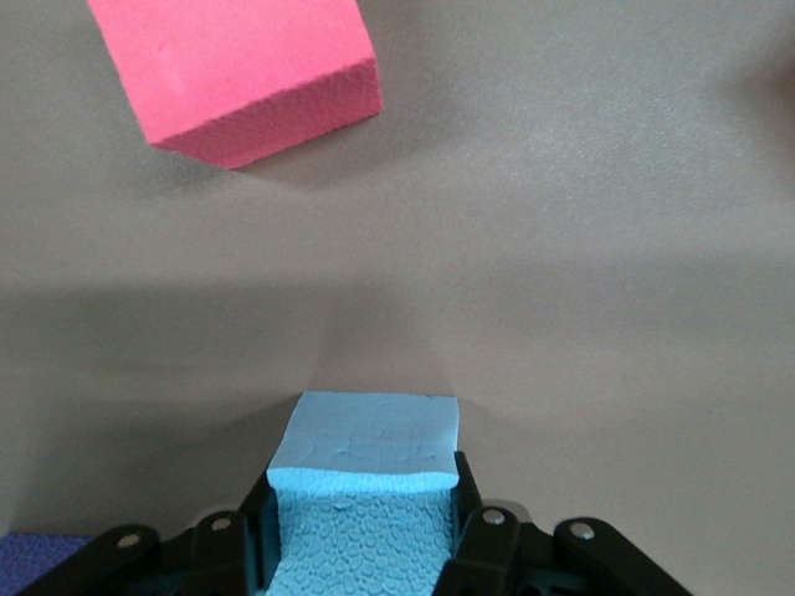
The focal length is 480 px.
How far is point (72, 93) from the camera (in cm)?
16.9
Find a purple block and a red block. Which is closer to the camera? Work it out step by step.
Purple block: at (29, 555), depth ≈ 19.1 cm
Red block: at (232, 81), depth ≈ 11.1 cm
Depths: 11.1 < 19.1
Closer: red block
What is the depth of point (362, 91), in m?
0.135
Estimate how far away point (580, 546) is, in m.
0.101
